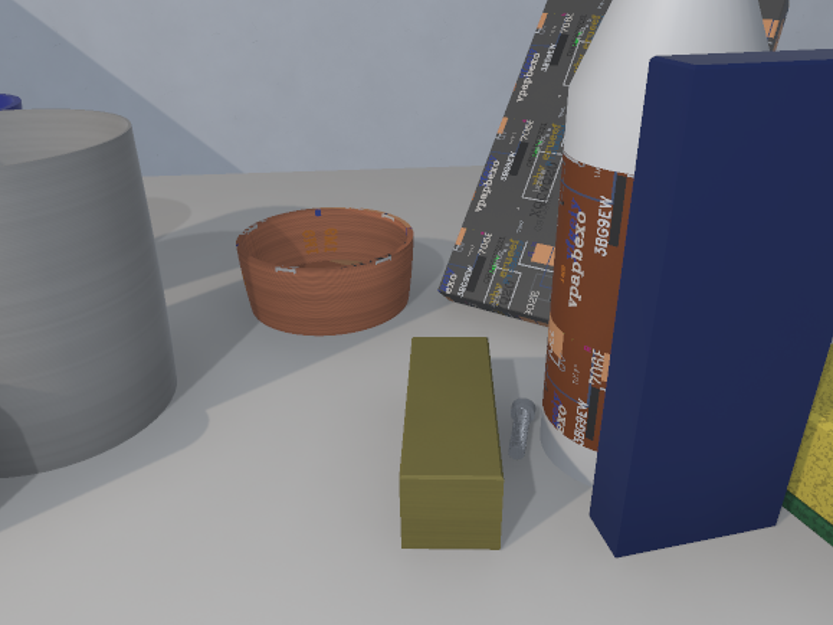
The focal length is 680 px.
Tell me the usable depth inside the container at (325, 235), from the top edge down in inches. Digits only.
1.2
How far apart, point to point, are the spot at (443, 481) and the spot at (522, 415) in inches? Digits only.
2.7
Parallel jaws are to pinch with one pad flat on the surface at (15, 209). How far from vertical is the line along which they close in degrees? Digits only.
90
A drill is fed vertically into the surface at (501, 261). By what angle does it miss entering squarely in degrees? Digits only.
49
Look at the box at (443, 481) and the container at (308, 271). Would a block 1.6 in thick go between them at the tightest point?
yes
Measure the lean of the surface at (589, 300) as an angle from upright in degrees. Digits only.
0
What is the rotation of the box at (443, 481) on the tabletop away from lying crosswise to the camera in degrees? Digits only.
88
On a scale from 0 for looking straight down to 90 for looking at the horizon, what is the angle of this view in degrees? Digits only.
63
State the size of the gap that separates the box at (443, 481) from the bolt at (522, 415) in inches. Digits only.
0.2
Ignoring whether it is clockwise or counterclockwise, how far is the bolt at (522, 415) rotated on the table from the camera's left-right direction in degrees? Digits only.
77
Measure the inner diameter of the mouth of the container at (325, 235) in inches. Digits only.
3.3
